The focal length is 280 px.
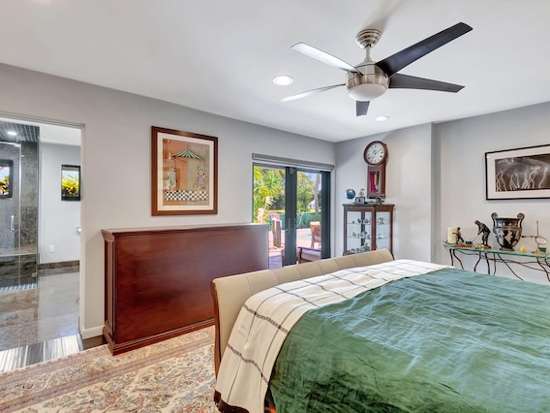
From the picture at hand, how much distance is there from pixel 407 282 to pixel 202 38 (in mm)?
2202

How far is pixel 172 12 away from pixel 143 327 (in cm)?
251

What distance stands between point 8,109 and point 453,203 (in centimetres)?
496

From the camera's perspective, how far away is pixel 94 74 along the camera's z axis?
240cm

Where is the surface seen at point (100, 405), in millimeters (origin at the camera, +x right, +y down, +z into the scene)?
(-1117, 1272, 1747)

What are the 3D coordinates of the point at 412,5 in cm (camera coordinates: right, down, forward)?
(79, -115, 158)

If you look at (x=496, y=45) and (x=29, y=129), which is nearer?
(x=496, y=45)

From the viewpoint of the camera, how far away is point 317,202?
16.5ft

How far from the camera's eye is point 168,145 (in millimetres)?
3093

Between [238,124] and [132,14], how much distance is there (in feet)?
6.96

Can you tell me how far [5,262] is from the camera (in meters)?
4.21

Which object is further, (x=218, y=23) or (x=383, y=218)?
(x=383, y=218)

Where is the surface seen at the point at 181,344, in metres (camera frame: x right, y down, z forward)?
(-0.87, 1.28, 2.54)

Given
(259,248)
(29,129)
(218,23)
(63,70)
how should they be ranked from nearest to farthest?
(218,23), (63,70), (259,248), (29,129)

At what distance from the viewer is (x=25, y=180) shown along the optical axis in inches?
176

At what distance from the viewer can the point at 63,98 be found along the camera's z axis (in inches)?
98.4

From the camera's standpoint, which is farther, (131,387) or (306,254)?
(306,254)

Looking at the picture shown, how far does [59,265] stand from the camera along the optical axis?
17.0 feet

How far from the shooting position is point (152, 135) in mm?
2970

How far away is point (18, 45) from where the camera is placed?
6.47 feet

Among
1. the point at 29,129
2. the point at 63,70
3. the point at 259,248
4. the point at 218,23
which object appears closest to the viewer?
the point at 218,23

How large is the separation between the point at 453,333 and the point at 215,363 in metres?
1.32

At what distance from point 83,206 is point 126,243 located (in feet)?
2.05
